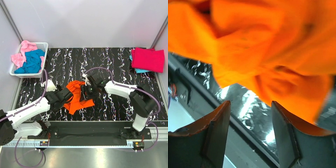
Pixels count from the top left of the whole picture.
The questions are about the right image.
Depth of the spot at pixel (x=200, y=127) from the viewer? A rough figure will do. About 8 cm
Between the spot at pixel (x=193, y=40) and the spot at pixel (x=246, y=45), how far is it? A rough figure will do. About 6 cm
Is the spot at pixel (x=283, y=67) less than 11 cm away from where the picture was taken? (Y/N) N
